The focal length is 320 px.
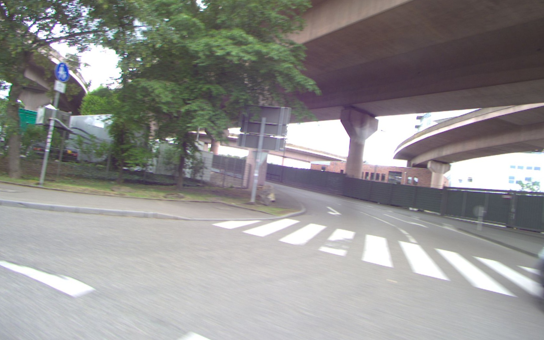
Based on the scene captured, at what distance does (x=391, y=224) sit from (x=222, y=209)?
8.09 meters

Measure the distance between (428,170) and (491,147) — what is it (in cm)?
2341

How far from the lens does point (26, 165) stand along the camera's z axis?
611 inches

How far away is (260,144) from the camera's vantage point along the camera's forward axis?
14.6 m

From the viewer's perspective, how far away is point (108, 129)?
682 inches

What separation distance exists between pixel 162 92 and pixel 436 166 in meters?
61.0

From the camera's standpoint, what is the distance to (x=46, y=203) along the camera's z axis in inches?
296

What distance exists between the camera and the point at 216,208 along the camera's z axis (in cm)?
1148

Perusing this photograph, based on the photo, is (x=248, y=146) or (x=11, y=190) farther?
(x=248, y=146)

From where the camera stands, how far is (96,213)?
7568 millimetres

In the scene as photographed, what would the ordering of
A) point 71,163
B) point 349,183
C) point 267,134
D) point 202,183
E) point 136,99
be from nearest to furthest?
point 136,99 → point 267,134 → point 71,163 → point 202,183 → point 349,183

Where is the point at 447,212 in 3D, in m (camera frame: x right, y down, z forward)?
(14.90, 3.48, 27.29)

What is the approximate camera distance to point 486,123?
42329 mm

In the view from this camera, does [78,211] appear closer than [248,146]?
Yes

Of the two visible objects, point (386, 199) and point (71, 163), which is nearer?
point (71, 163)

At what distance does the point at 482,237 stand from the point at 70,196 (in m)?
16.0

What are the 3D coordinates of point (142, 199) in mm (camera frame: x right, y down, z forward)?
(-4328, 961, 10685)

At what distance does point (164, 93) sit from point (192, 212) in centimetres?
517

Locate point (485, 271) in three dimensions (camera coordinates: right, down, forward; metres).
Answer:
(4.71, 2.16, 7.09)

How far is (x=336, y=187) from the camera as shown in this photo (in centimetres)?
3797

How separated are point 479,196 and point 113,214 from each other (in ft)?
85.6

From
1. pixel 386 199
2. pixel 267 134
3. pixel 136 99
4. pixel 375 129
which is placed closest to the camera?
pixel 136 99

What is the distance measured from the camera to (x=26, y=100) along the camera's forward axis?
5310 centimetres
